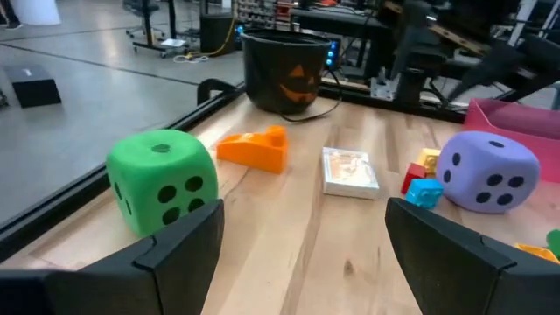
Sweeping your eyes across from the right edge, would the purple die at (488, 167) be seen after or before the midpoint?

before

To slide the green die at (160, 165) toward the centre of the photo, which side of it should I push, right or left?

left

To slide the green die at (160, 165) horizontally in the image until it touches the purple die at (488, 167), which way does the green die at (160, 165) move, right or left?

right

